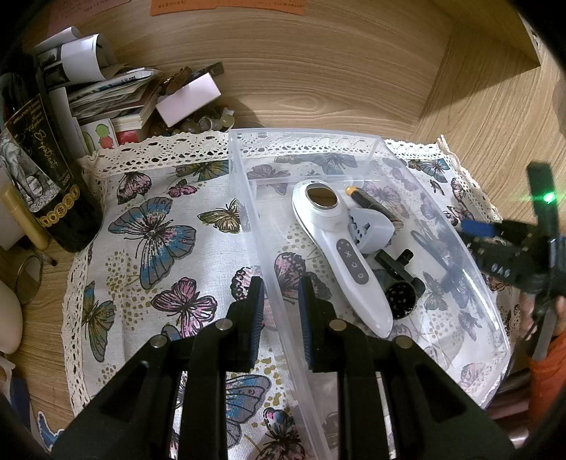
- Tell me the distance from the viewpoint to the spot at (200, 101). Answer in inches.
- It's 7.9 in away.
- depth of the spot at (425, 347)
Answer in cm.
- Roughly 14.4 cm from the viewpoint.
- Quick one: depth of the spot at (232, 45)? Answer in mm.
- Estimated at 208 mm.
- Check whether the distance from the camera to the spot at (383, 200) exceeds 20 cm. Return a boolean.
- True
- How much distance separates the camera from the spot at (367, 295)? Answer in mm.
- It's roughly 152 mm from the lens.
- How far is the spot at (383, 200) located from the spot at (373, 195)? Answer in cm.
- The distance is about 1.5 cm.
